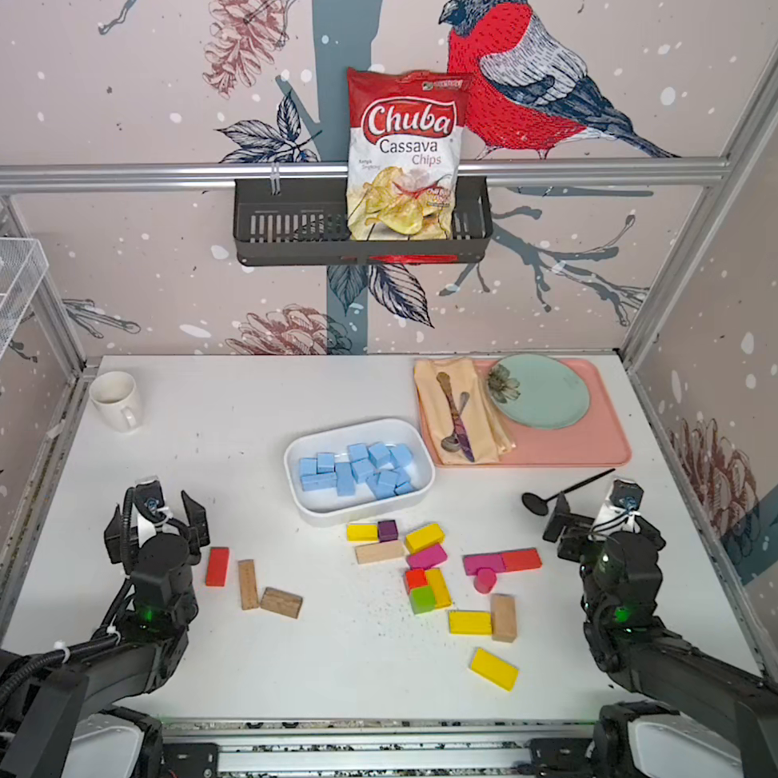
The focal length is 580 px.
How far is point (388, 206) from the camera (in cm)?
89.2
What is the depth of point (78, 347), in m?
1.24
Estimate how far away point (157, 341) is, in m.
1.23
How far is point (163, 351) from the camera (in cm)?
126.2
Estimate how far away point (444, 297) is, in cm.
116.3
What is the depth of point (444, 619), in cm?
87.7
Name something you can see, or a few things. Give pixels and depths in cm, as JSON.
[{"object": "green ceramic plate", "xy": [540, 392], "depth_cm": 115.0}, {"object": "green block", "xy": [423, 597], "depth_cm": 88.6}, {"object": "white ceramic mug", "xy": [112, 392], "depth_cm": 107.5}, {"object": "Chuba cassava chips bag", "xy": [403, 166], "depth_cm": 86.4}, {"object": "wooden block", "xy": [504, 606], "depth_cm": 86.8}, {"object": "red block", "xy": [518, 559], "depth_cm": 92.2}]
